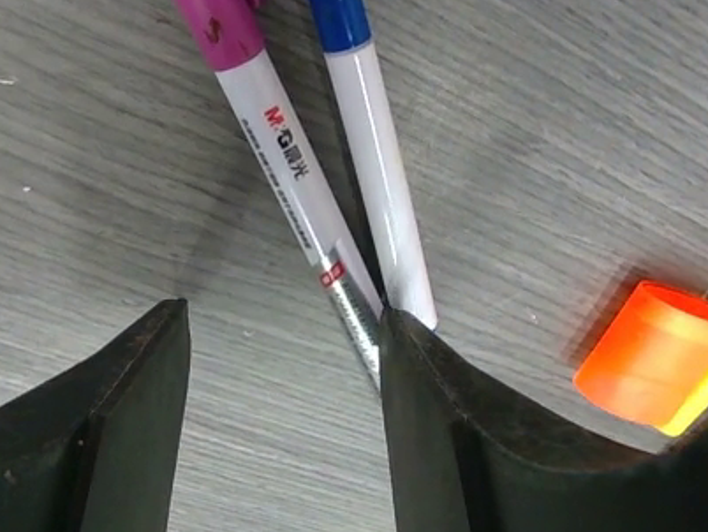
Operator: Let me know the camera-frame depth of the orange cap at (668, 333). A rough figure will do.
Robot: 0.16 m.
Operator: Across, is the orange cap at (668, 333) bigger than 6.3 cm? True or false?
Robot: False.
